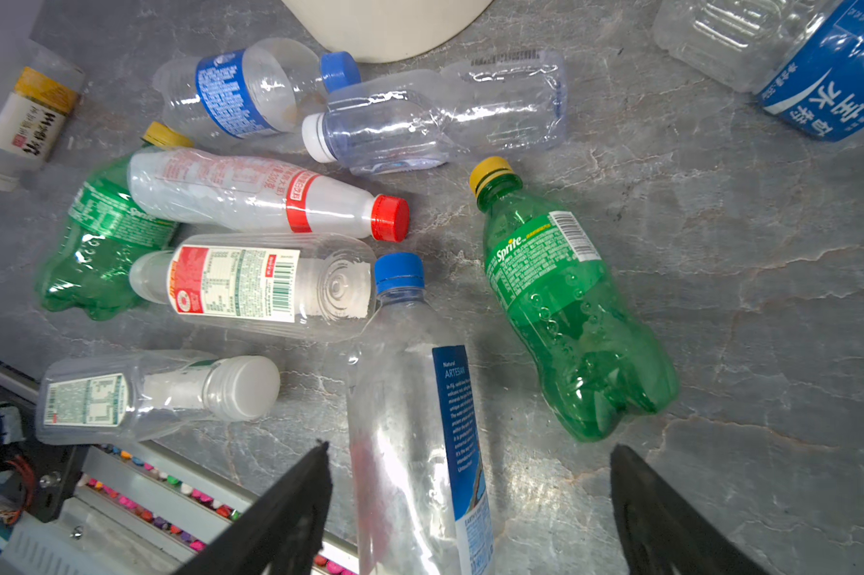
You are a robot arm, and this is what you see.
> If I nudge the white cap seen at x=314, y=137 away from the white-capped bottle seen at x=117, y=399, which way does it travel in the photo, left or right?
right
> On a slide of this picture viewed from its reverse side, which way from the white cap seen at x=314, y=137 is the white-capped bottle seen at x=117, y=399, right or left?
right
> Would the lens need a shorter focus distance for the white-capped bottle seen at x=117, y=399 than for the green bottle seen at x=607, y=375?
no
